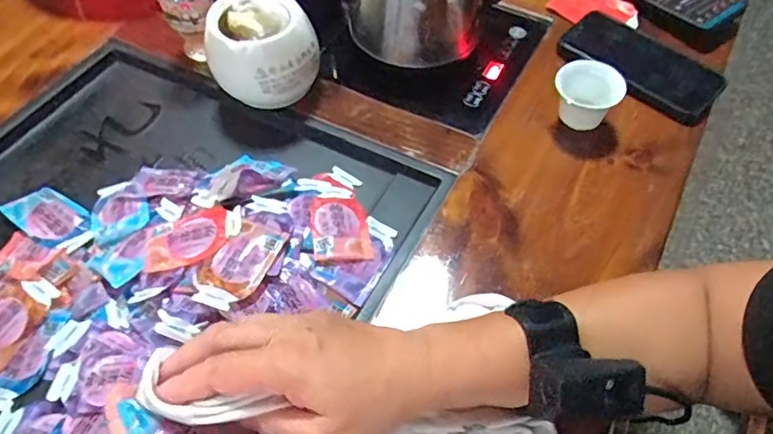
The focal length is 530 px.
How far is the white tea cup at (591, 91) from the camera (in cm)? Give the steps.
Opposite edges: (554, 87), (627, 87)
Real span: about 6.8 cm
Apparent span = 627 - 554 = 73 px
Depth = focal length * real span / apparent span = 530 * 6.8 / 73 = 49.4 cm
